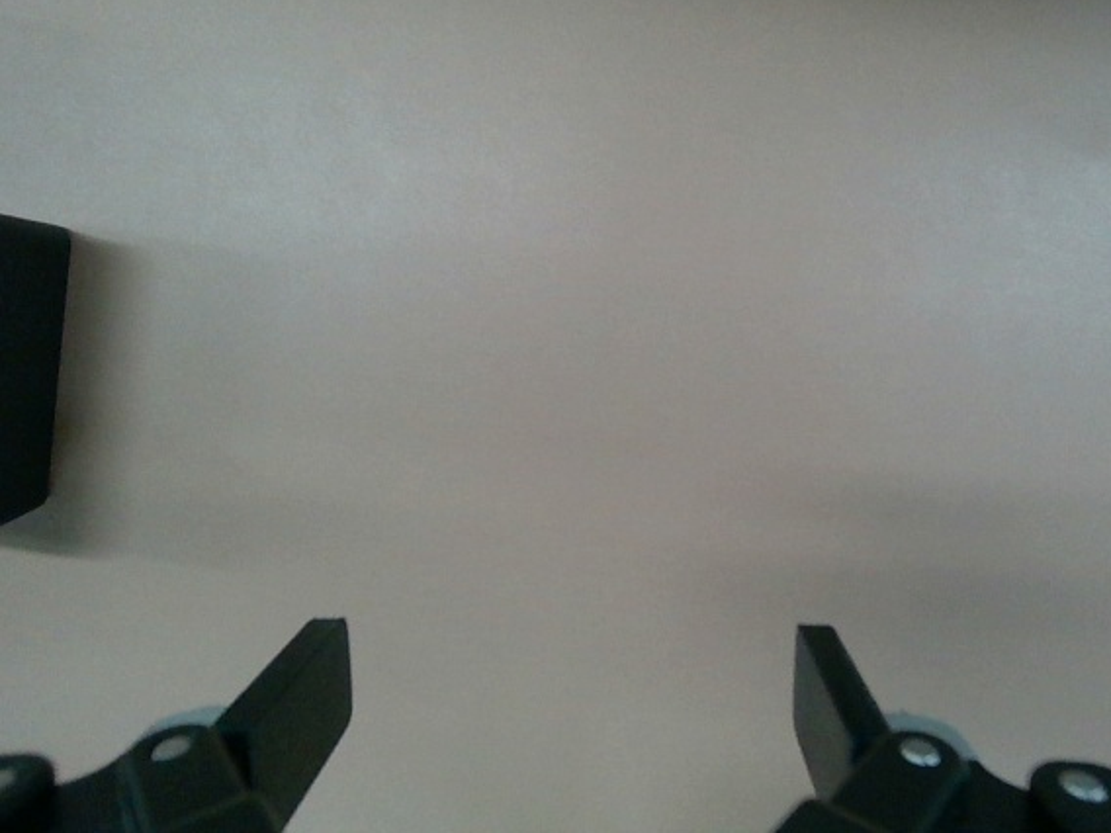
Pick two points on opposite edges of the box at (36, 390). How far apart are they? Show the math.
True span ≈ 22.0 cm
Edges: (36, 221), (36, 509)
Span in pixels = 509 - 221 = 288 px
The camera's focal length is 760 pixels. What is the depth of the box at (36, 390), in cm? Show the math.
Distance = focal length · true span / span in pixels = 760 · 22.0 / 288 = 58.1 cm
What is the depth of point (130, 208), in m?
0.57
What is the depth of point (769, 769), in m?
0.61
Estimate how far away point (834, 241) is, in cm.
57.0
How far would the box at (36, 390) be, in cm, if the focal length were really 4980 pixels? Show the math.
Distance = focal length · true span / span in pixels = 4980 · 22.0 / 288 = 380.4 cm
